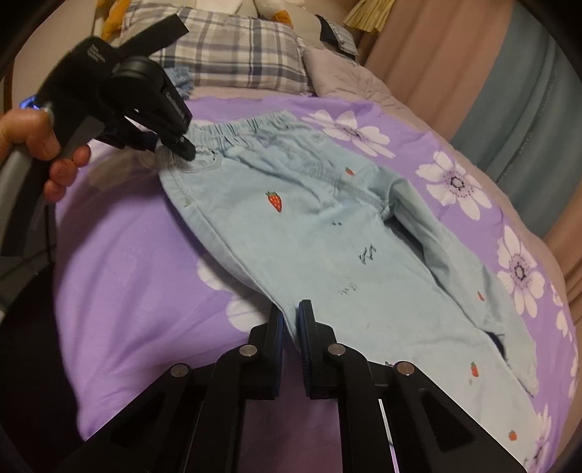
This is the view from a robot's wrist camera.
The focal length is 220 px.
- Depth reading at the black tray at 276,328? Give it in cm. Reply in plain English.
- This image doesn't seem to have a black tray in it.
- Between the spot at pixel 479,283 and the spot at pixel 412,327, what's the distance? Give it in cm. Reply in plain English.
- 20.0 centimetres or so.
- What's the depth to the light-blue strawberry-print pants at 327,233? Give it in cm. Reply in plain English.
- Roughly 19.8 centimetres.
- What is the direct line distance between the spot at pixel 176,424 and the spot at pixel 198,346? Give it in cm. Reply in plain English.
- Estimated: 7.0 centimetres.
- Where in the image do you see a purple flowered bedspread, and how far from the camera (in cm)?
- 127,255, 12.8 centimetres
